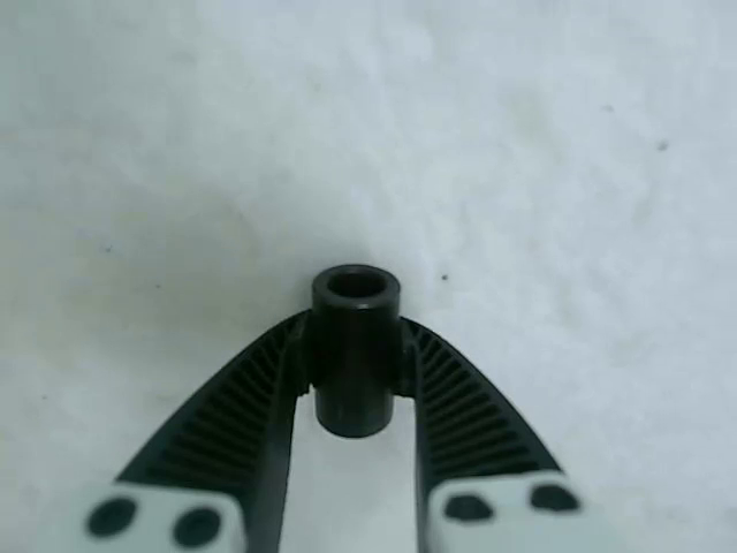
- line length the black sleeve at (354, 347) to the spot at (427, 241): 2.8 cm.
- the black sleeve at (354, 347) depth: 11.3 cm.
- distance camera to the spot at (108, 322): 12.3 cm.
